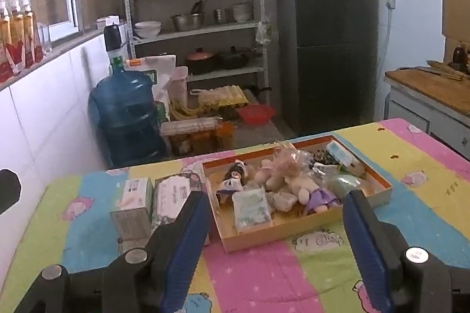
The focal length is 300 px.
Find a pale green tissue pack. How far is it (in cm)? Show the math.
Location: (251, 207)
Edge pixels: (233, 212), (268, 203)
Apparent size = sqrt((268 - 233)**2 + (212 - 203)**2) = 36 px
Actual size ~ 5.7 cm
Distance from the camera = focal length * actual size / apparent size = 300 * 5.7 / 36 = 47.5 cm
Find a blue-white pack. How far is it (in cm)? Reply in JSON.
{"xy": [339, 153], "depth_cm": 56.2}
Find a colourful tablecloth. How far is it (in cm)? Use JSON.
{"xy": [262, 295], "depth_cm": 34.8}
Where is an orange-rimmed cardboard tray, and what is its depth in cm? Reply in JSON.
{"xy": [384, 182], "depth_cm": 51.3}
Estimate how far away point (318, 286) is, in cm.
35.6
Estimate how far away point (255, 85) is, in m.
2.476
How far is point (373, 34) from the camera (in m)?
2.378
